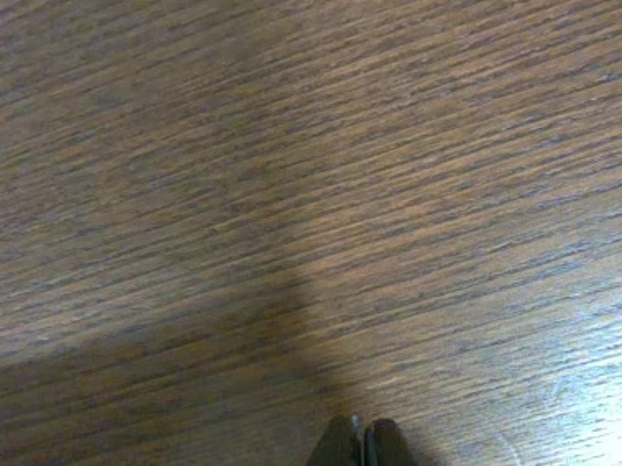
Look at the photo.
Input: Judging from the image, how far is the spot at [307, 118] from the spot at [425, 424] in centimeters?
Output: Straight line: 7.7 cm.
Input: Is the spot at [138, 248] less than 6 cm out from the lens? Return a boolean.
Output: False
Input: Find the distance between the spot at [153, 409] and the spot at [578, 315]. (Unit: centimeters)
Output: 10.5 cm
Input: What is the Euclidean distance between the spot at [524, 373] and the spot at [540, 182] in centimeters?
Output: Just about 4.4 cm.
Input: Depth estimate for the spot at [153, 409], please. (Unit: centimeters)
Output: Estimated at 13.6 cm.
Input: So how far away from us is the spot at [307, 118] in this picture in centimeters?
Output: It's 11.8 cm away.
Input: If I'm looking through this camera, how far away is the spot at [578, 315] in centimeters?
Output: Estimated at 11.4 cm.
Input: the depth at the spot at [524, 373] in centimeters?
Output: Somewhere near 11.8 cm.
